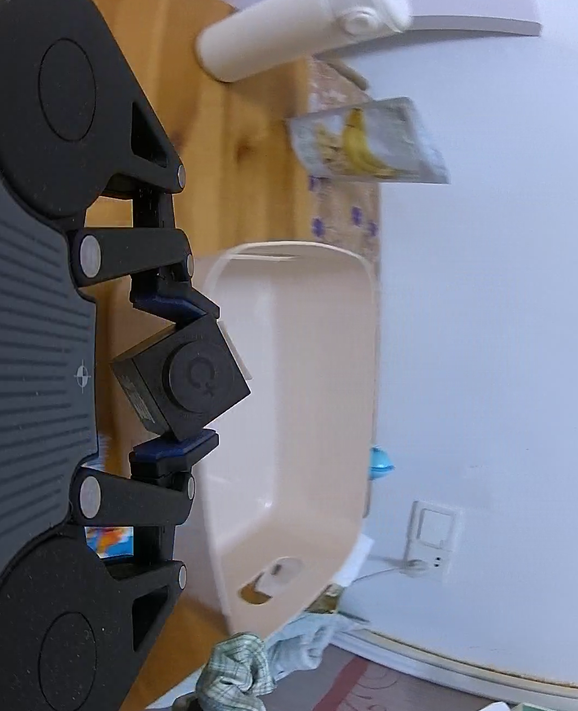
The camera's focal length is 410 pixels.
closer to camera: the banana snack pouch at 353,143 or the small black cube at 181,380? Going with the small black cube.
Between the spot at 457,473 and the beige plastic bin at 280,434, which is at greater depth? My answer is the spot at 457,473.
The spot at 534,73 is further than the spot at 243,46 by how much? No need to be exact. 144 millimeters.
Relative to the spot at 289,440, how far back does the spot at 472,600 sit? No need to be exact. The spot at 472,600 sits 190 millimeters further back.
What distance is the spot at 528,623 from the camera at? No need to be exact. The depth is 552 millimeters.
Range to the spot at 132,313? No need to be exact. Maybe 248 millimeters.
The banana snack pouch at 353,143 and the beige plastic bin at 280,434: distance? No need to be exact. Best guess: 323 millimeters.
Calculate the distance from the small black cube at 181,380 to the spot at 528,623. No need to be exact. 821 millimeters or so.
